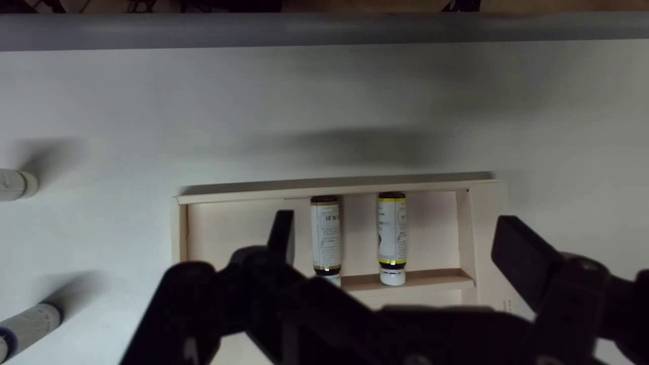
Operator: So how far is the yellow-banded bottle @ (392, 228) from the brown-banded bottle @ (325, 233)?
A) 3 cm
B) 11 cm
C) 21 cm
D) 6 cm
Robot: D
Operator: Before I pick it up, is the yellow-banded bottle @ (392, 228) wider than 5.6 cm?
A) No
B) Yes
Robot: A
Operator: Give me the depth of the brown-banded bottle @ (325, 233).
A) 64 cm
B) 15 cm
C) 31 cm
Robot: C
Operator: The yellow-banded bottle @ (392, 228), length end to end?
A) 4 cm
B) 8 cm
Robot: B
